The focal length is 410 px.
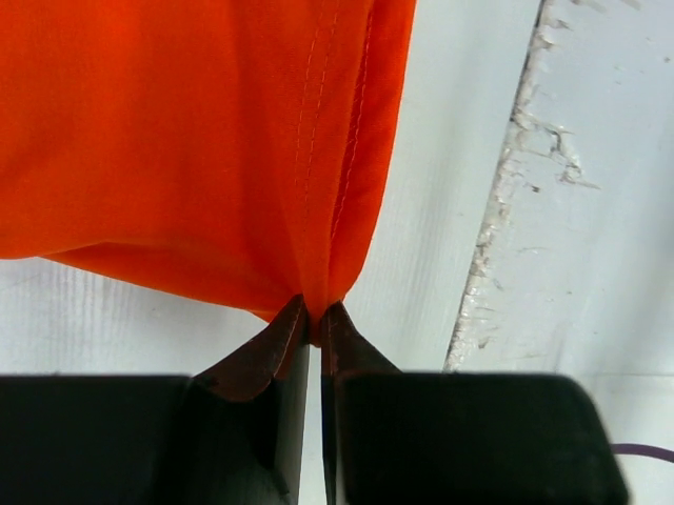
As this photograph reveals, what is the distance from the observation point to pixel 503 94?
23.8 cm

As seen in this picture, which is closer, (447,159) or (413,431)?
(413,431)

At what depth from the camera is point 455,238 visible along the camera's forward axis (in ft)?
0.824

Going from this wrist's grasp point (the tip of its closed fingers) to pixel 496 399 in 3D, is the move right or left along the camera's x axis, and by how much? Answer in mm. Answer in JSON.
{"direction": "right", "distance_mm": 18}

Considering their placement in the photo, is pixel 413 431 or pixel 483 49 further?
pixel 483 49

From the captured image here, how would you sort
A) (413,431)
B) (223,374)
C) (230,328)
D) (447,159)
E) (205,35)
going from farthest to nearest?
(447,159), (230,328), (205,35), (223,374), (413,431)

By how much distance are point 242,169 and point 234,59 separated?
0.040 metres

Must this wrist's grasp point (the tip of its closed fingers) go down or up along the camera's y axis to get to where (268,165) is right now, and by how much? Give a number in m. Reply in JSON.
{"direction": "up", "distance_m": 0.053}

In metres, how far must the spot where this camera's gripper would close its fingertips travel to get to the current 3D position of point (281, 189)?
0.047

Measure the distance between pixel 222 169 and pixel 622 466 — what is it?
15.5 centimetres

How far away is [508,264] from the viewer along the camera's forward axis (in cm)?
27.1

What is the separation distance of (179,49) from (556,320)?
0.969ft

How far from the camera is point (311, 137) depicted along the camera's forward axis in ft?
0.497

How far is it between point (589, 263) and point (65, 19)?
0.334 m

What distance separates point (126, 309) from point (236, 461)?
0.162 m

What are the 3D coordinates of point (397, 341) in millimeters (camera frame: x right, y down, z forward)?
(40, 51, 255)

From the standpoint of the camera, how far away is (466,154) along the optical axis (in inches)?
9.41

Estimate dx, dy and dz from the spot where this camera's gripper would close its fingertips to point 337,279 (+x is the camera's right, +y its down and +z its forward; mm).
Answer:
(7, -9, 7)

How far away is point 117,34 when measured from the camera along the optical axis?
147 mm

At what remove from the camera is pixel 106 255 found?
17.1 centimetres

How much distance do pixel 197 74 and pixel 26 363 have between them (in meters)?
0.150

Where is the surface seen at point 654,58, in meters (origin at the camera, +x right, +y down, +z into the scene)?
(0.215, -0.134, 0.272)

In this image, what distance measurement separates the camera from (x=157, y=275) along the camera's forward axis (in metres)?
0.176

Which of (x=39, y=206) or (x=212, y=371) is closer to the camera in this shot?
(x=212, y=371)

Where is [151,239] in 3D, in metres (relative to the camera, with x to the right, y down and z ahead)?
(-0.073, -0.008, 0.166)

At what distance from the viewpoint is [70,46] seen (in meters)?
0.145

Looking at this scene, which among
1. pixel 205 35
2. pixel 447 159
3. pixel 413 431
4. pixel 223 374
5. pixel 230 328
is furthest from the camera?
pixel 447 159
